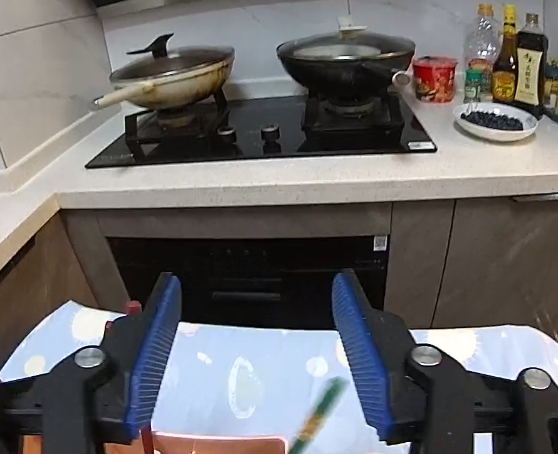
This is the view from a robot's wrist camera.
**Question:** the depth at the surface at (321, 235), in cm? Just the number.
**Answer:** 71.5

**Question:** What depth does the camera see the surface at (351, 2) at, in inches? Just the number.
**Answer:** 38.2

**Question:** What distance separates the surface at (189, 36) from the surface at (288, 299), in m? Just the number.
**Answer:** 0.828

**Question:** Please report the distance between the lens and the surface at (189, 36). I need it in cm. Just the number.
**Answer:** 106.6

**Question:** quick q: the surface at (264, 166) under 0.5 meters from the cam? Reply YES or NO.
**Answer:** NO.

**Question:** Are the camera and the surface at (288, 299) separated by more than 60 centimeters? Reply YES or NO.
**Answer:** YES.

